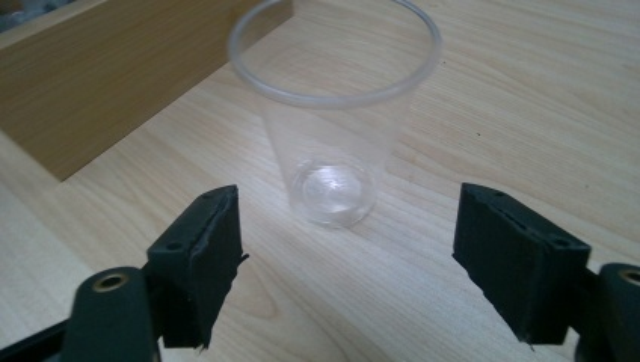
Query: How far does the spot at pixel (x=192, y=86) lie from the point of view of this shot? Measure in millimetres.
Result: 241
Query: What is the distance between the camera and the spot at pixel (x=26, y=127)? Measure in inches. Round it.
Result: 6
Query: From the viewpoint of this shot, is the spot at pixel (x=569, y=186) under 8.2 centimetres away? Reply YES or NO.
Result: NO
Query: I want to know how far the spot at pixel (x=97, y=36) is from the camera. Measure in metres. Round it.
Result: 0.17
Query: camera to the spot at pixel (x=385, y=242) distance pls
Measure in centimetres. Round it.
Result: 17
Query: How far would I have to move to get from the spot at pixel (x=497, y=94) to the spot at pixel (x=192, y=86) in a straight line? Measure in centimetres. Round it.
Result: 22
